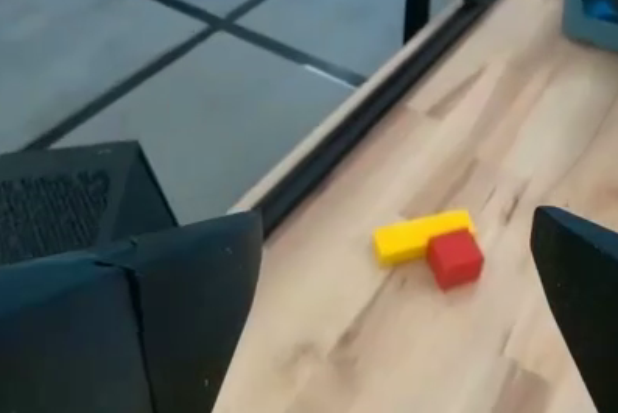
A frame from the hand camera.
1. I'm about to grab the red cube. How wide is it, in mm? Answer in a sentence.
Edge to edge, the red cube spans 37 millimeters.
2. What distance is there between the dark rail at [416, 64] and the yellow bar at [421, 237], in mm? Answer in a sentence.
Measured in 3D, the distance from the dark rail to the yellow bar is 221 millimeters.
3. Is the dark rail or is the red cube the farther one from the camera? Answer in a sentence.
When the dark rail and the red cube are compared by camera distance, the farther is the dark rail.
